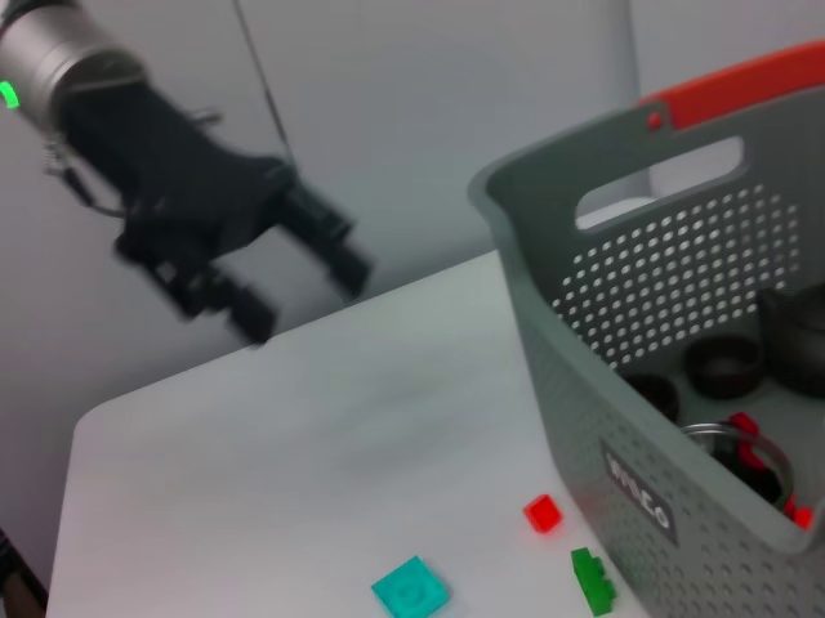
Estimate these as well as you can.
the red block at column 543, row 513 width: 0.018 meters.
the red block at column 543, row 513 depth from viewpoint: 0.453 meters.
